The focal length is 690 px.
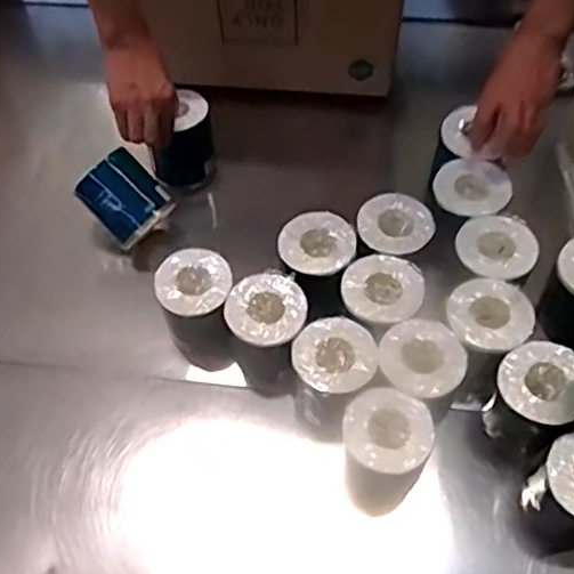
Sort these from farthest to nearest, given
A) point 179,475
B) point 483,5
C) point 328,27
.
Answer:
point 483,5, point 328,27, point 179,475

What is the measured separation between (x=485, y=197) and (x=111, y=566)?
61.9 centimetres

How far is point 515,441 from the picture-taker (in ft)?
2.644

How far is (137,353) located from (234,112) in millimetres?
416

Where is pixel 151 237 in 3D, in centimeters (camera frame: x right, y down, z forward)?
(-19.7, -7.1, 100.1)

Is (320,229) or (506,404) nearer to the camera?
(506,404)

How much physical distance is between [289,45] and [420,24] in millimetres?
328

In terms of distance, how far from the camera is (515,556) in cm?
77.9

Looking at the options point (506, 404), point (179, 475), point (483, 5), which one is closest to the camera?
point (506, 404)

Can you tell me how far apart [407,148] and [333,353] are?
87.9 centimetres

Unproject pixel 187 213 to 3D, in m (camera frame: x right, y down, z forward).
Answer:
(-0.147, -0.107, 1.021)

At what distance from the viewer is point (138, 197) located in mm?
895

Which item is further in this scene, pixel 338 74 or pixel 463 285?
pixel 338 74

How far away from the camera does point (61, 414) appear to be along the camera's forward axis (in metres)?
0.856

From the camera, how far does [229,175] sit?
109.5cm

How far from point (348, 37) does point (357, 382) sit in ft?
1.720

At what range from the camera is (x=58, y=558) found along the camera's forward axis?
768mm

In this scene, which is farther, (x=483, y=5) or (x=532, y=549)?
(x=483, y=5)

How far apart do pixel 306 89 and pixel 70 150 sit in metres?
0.388

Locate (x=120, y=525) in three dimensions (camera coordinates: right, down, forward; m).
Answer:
(-0.193, 0.276, 0.787)

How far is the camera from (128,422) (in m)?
0.836

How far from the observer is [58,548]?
77.4 centimetres

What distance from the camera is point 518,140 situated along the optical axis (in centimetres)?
83.3
